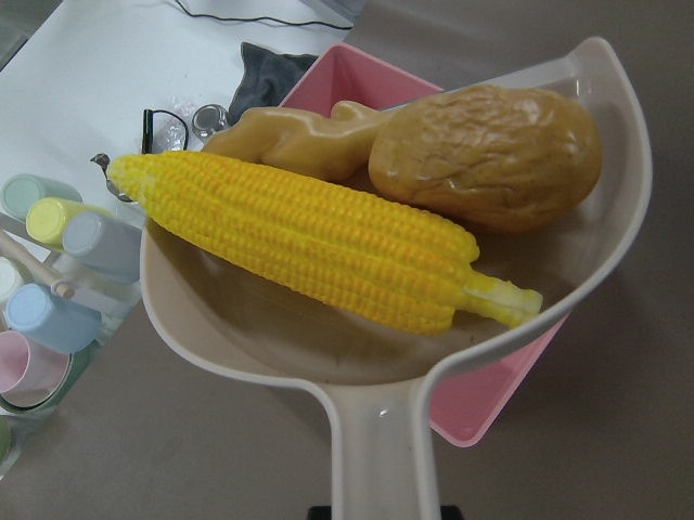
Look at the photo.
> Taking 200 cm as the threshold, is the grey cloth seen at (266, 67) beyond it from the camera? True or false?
False.
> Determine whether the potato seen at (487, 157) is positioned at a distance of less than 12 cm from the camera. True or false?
False.
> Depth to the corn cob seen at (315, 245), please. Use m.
0.17 m.
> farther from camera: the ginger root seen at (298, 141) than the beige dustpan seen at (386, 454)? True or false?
True.
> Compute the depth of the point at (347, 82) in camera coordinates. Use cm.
53 cm.
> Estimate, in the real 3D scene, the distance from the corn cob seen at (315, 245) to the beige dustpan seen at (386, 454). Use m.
0.07 m.
